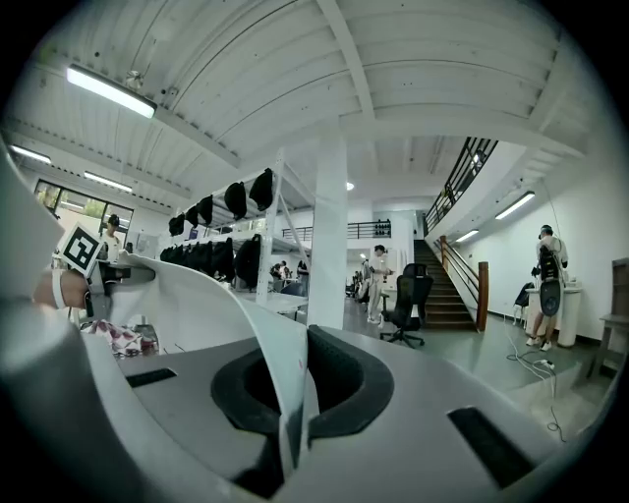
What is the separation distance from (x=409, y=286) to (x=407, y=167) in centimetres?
582.9

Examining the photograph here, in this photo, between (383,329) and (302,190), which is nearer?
(302,190)

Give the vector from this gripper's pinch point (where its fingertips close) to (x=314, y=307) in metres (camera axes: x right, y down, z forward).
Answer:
(0.027, 0.336, 0.941)

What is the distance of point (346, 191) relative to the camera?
4.010ft

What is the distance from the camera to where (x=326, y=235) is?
111.7 cm

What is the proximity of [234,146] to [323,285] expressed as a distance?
7.126 ft

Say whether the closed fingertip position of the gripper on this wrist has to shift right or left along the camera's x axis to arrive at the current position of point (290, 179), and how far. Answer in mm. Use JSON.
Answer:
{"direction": "left", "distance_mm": 141}

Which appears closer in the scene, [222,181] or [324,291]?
[324,291]

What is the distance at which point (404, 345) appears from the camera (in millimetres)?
1662

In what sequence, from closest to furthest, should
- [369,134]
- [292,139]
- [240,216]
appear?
[240,216]
[369,134]
[292,139]

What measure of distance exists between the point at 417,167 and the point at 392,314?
6.221 metres

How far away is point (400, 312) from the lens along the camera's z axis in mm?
1608

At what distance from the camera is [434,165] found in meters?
4.420

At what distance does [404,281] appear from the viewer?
1595mm

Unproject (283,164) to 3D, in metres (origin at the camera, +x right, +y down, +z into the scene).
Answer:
(-0.174, -0.543, 0.821)

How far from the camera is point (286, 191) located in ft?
3.535

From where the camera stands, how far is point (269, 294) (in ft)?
4.205

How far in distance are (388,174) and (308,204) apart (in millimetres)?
5946

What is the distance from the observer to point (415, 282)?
1.538 meters

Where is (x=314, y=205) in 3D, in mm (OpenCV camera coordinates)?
(23, -397, 1203)

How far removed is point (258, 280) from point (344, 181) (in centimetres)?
104.7

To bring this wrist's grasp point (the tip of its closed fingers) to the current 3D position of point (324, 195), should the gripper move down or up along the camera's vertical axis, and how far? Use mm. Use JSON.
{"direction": "up", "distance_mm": 538}

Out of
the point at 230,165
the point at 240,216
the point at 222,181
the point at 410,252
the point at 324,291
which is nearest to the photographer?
the point at 240,216

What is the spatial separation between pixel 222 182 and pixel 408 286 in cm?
314.0

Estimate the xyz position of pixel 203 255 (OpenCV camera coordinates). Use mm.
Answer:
(-752, 16, 905)

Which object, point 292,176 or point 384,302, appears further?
point 384,302

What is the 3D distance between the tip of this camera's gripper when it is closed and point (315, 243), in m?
1.039
